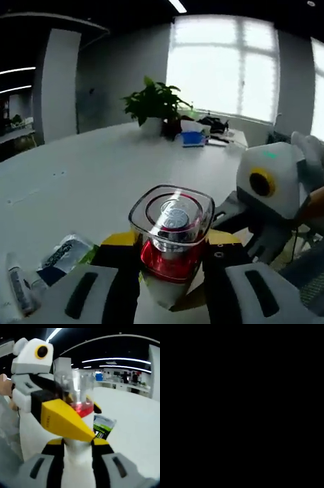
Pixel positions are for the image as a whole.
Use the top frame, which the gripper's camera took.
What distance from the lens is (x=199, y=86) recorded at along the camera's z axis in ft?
6.513

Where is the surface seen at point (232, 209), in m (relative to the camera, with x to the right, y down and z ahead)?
(0.075, 0.051, 0.144)

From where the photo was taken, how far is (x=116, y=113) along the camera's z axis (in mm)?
2580

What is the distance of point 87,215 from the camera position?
0.892 feet

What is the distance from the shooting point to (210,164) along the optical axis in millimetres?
555

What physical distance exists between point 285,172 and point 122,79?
2.788 metres

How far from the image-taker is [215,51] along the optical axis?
1702 millimetres

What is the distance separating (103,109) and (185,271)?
3024 millimetres

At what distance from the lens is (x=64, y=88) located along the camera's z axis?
1.947 metres

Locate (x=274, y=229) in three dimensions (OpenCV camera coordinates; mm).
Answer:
(103, 61, 99)

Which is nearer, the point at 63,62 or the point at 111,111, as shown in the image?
the point at 63,62

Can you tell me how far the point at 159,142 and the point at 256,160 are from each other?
71.4cm

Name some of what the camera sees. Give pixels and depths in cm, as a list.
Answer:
- desk [67,185]: 36.9 cm

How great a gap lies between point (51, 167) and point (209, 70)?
2246 mm

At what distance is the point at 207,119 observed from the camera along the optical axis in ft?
4.168

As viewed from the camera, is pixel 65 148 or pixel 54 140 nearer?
pixel 65 148

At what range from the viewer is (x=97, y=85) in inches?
99.38

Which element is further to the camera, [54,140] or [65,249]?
[54,140]
